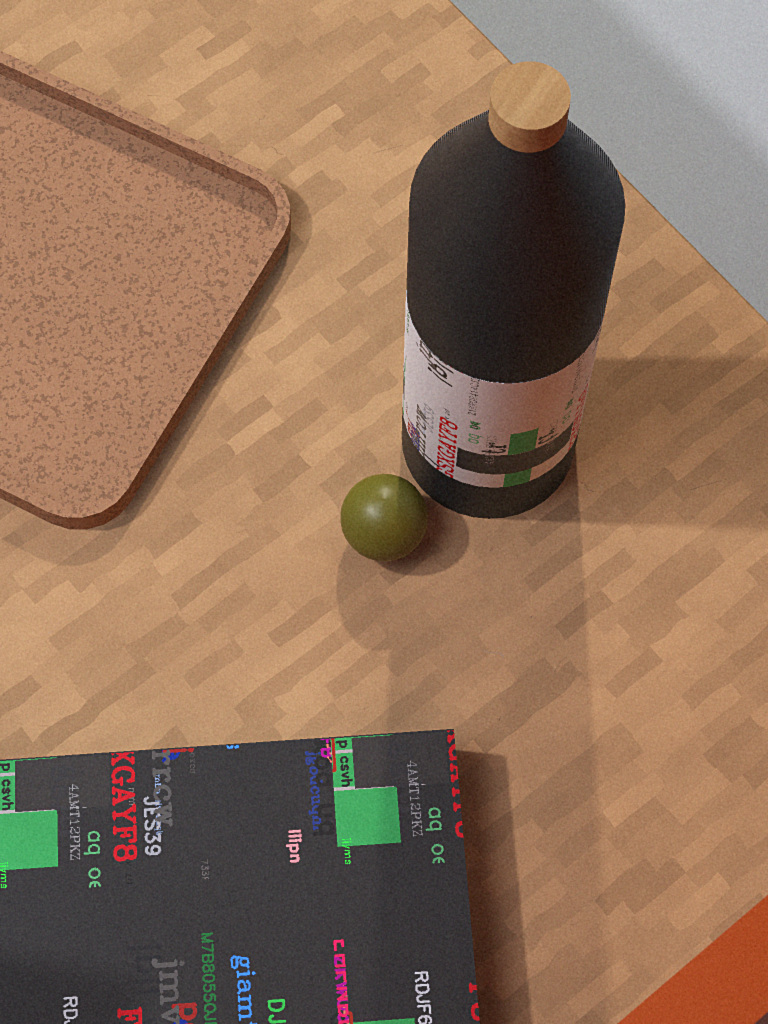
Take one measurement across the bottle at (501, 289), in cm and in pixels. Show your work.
Actual span ≈ 8.6 cm
Edges: (406, 286), (608, 293)
Span in pixels = √((608 - 406)² + (293 - 286)²) = 202 px
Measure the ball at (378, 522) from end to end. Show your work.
Actual span ≈ 4.2 cm
Edges: (353, 548), (414, 486)
Span in pixels = √((414 - 353)² + (548 - 486)²) = 87 px
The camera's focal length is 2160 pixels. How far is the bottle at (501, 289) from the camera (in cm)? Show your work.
Distance from the camera = focal length · actual span / span in pixels = 2160 · 8.6 / 202 = 92.0 cm
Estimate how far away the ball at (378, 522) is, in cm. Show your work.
Distance from the camera = focal length · actual span / span in pixels = 2160 · 4.2 / 87 = 104.3 cm
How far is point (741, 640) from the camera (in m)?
1.052
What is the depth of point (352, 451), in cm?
108.9
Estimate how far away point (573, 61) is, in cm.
205.7
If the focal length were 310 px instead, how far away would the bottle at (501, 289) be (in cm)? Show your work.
Distance from the camera = focal length · actual span / span in pixels = 310 · 8.6 / 202 = 13.2 cm
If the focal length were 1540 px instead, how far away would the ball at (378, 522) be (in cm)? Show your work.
Distance from the camera = focal length · actual span / span in pixels = 1540 · 4.2 / 87 = 74.3 cm
